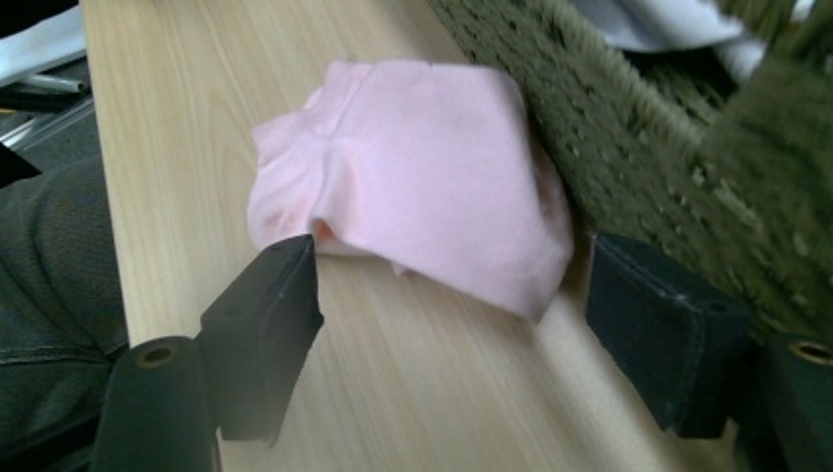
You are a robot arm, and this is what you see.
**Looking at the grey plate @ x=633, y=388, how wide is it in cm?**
I can't find the grey plate in this picture.

